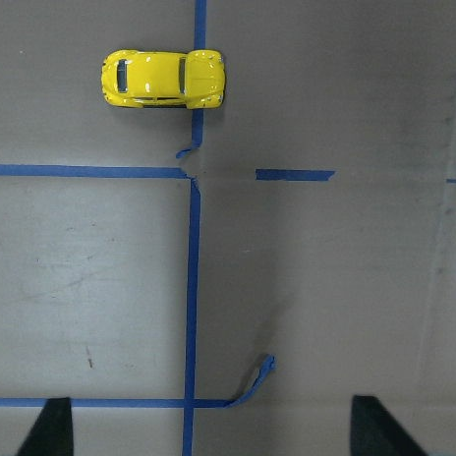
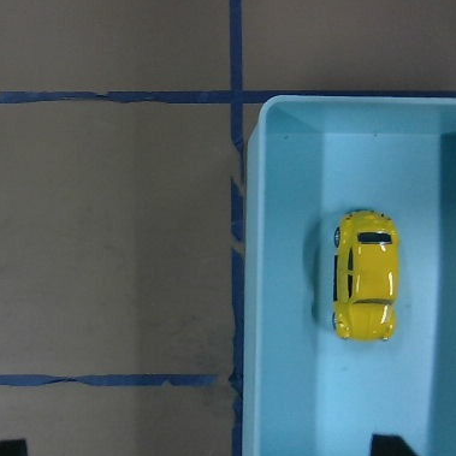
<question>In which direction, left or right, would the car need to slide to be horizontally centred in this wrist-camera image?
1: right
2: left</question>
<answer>2</answer>
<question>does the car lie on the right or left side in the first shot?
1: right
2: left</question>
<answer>2</answer>
